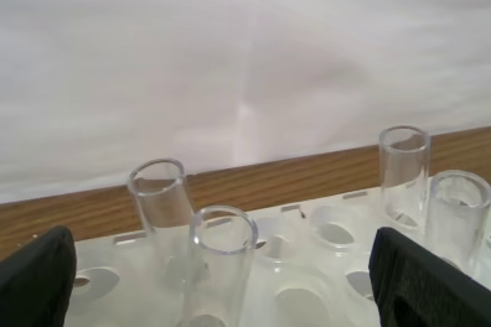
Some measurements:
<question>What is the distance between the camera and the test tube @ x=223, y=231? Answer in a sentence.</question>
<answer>I'd estimate 150 mm.</answer>
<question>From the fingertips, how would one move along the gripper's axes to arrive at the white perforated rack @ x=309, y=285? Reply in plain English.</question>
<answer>Should be 29 mm to the right, 42 mm down and 27 mm forward.</answer>
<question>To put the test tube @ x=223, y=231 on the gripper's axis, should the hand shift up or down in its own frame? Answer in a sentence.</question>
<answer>In the gripper's own frame, pointing straight at the test tube @ x=223, y=231 requires the gripper to move down.</answer>
